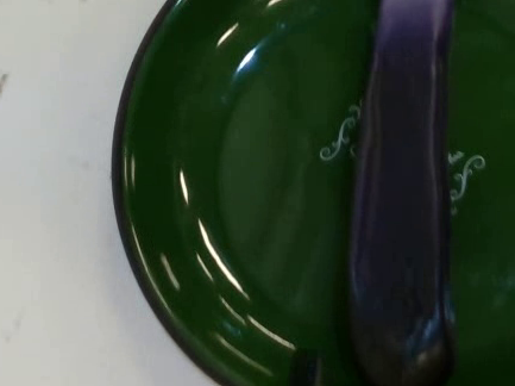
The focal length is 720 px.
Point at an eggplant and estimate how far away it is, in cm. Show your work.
Location: (402, 195)
Edge pixels: (354, 179), (447, 180)
Size in pixels = sqrt((447 - 354)^2 + (180 - 179)^2) = 93 px
Physical size: about 3.5 cm
Distance = focal length * physical size / size in pixels = 720 * 3.5 / 93 = 27.1 cm
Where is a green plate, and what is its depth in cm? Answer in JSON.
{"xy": [202, 137], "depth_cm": 31.7}
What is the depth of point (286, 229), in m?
0.308
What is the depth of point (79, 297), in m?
0.317
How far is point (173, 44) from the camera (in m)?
0.306
